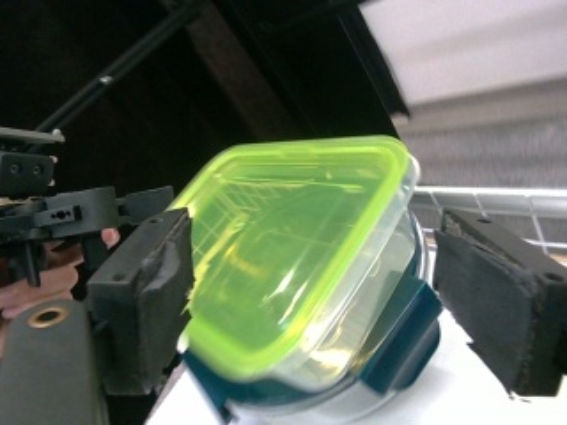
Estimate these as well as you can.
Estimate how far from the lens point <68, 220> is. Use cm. 21.2 centimeters
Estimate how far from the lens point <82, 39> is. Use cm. 106.2 centimeters
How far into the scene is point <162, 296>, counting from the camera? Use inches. 3.3 inches
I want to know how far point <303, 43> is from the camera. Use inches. 53.0 inches
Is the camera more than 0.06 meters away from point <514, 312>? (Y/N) Y
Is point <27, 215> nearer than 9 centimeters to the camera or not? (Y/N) N
